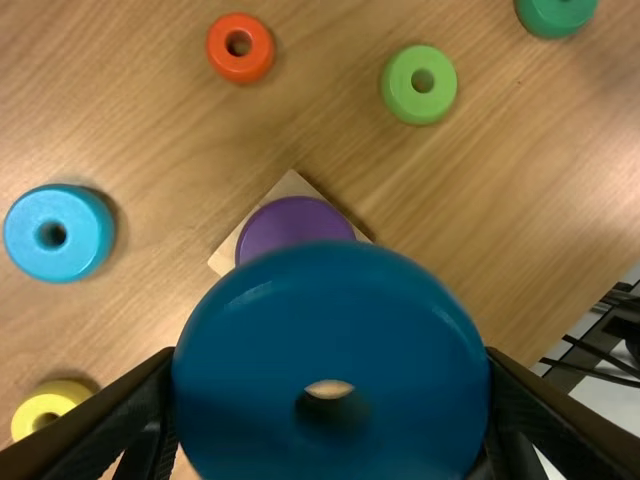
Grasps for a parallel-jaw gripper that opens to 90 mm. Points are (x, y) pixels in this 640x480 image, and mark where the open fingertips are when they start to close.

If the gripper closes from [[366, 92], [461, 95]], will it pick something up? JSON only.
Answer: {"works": true}

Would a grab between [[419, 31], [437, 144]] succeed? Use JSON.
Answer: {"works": true}

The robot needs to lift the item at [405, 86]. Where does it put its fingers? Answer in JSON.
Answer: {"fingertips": [[381, 49], [447, 129]]}

